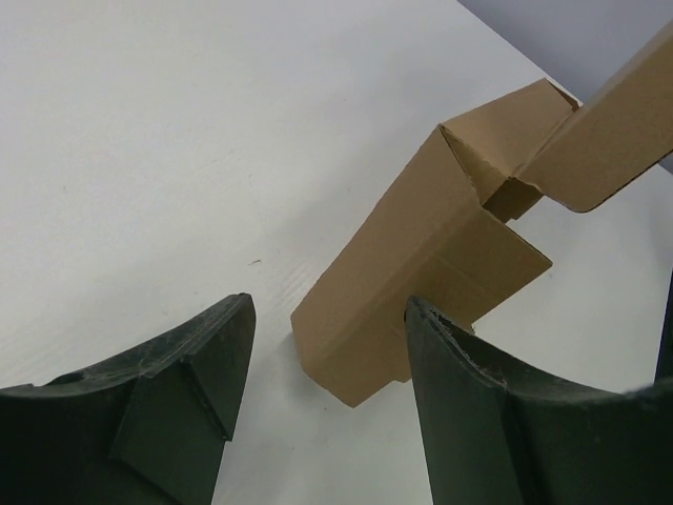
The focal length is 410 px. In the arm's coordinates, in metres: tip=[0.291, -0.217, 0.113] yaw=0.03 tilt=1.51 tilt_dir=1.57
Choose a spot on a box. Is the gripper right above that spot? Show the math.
Box: at (435, 241)
Going straight down, the gripper lands at: (264, 387)
Gap right in the picture: about 0.024 m
Gap up in the picture: about 0.008 m
Picture right, in the arm's axes = (cos(yaw), sin(yaw)) = (cos(0.03), sin(0.03)) = (1.000, 0.030)
Picture up, in the arm's axes = (-sin(yaw), cos(yaw)) = (-0.030, 1.000)
Move = gap right * picture right + gap up * picture up = 0.024 * (1.000, 0.030) + 0.008 * (-0.030, 1.000) = (0.024, 0.009) m
Target = tip + move = (0.291, -0.217) + (0.024, 0.009) = (0.315, -0.208) m
Length of the move = sqrt(0.024^2 + 0.009^2) = 0.026 m
Lined up (within 0.02 m)? 0.026 >= 0.02, so no
